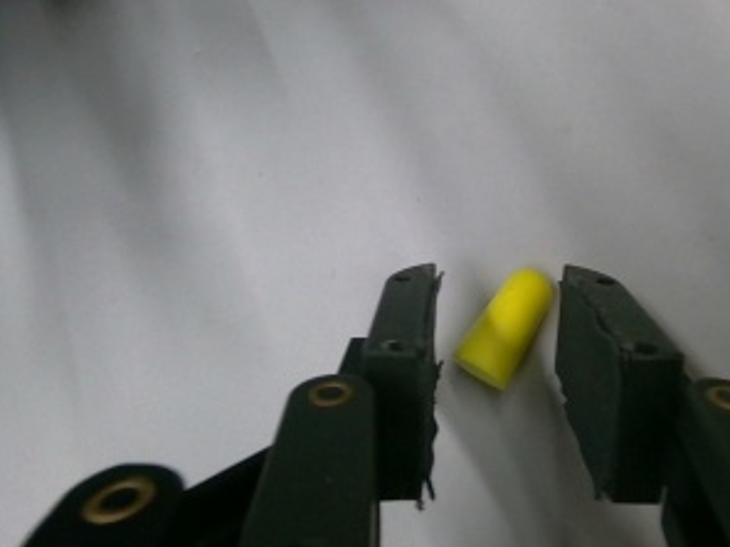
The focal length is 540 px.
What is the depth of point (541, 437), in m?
0.107
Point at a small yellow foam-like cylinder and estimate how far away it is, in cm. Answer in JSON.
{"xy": [504, 328], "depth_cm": 10.4}
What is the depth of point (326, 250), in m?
0.129
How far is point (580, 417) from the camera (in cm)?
8.2
